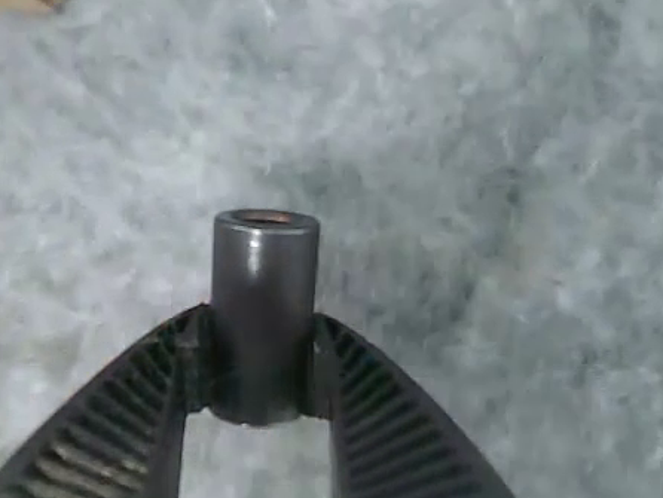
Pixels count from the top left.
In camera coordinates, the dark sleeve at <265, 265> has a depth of 11.2 cm.
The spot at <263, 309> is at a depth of 11.4 cm.
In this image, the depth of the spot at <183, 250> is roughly 13.8 cm.
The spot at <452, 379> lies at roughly 14.2 cm from the camera.
